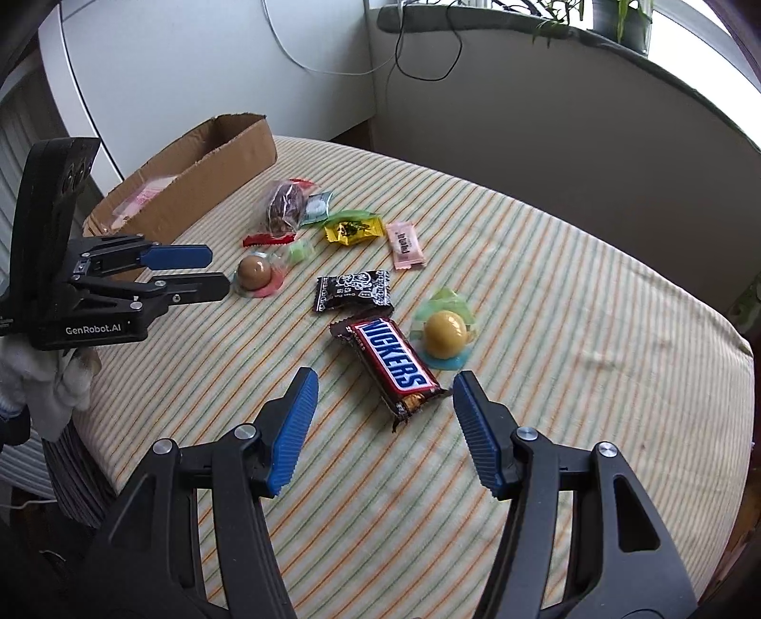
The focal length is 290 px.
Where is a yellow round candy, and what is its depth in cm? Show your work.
Location: (445, 334)
Endpoints: (445, 310), (445, 358)
Apparent size = 358 - 310 = 48 px
Real size: about 2.7 cm
Depth = focal length * real size / apparent size = 290 * 2.7 / 48 = 16.3 cm
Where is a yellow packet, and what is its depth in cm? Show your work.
Location: (347, 233)
Endpoints: (326, 234), (383, 229)
Apparent size = sqrt((383 - 326)^2 + (234 - 229)^2) = 57 px
Real size: about 4.5 cm
Depth = focal length * real size / apparent size = 290 * 4.5 / 57 = 22.9 cm
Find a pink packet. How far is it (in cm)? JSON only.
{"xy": [405, 248], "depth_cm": 21.1}
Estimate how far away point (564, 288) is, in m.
0.18
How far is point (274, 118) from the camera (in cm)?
46.9
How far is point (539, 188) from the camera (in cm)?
55.7
